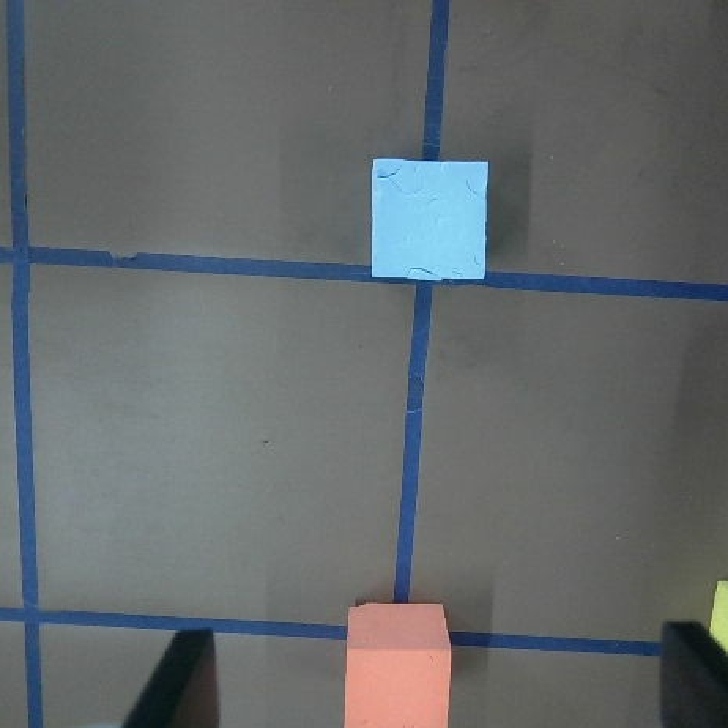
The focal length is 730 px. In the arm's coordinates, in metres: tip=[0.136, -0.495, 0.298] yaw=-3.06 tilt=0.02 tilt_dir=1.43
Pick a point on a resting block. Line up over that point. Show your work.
Resting block: pixel (399, 642)
Going straight down, the gripper lands at: (401, 409)
Error right in the image: about -0.006 m
Error up in the image: about -0.132 m
Image right, in the arm's axes = (cos(yaw), sin(yaw)) = (cos(-3.06), sin(-3.06)) = (-0.997, -0.082)
Image up, in the arm's axes = (-sin(yaw), cos(yaw)) = (0.082, -0.997)
Move = error right * image right + error up * image up = -0.006 * (-0.997, -0.082) + (-0.132) * (0.082, -0.997) = (-0.005, 0.132) m
Goal = tip + move = (0.136, -0.495) + (-0.005, 0.132) = (0.131, -0.363) m
Distance to move = sqrt((-0.005)^2 + 0.132^2) = 0.132 m
Already lined up (within 0.02 m)? 0.132 >= 0.02, so no
